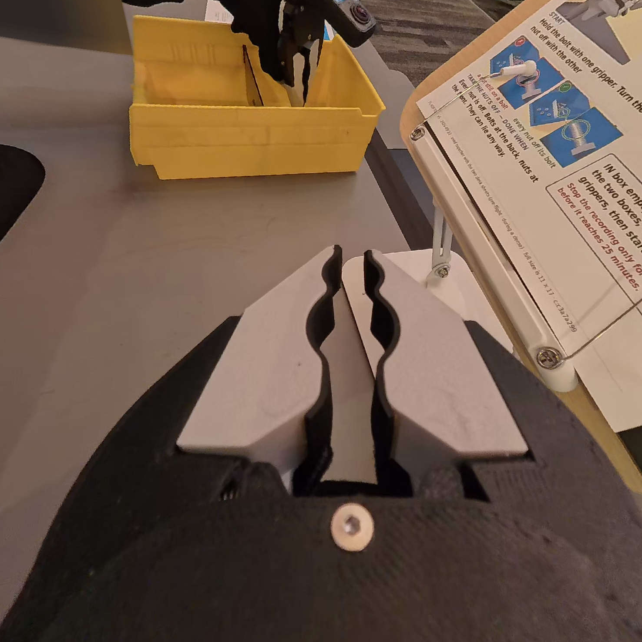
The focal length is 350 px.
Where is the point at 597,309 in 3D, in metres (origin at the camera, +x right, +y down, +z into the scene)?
(0.147, -0.006, 0.174)

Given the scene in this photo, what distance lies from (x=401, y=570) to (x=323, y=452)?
10.59 inches

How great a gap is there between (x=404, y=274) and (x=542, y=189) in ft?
0.53

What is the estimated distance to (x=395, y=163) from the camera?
20.58 inches

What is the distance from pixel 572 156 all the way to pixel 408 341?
208mm

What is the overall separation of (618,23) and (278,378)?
0.32 meters

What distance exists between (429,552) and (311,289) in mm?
73

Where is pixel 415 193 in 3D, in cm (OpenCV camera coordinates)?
(14.1, -18.9, 49.3)

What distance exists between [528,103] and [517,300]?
0.508ft

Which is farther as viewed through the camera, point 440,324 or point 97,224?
point 97,224

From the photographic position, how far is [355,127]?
420 millimetres

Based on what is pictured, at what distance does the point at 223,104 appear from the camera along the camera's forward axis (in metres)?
0.54

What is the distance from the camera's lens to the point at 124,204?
416mm

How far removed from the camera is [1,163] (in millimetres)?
398

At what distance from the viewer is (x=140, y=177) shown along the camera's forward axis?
44.0cm

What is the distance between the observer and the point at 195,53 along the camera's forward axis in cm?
48.2

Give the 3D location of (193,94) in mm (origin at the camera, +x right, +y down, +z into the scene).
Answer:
(-194, -348, 526)

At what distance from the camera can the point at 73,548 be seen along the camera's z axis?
57 mm

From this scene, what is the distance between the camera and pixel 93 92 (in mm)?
512
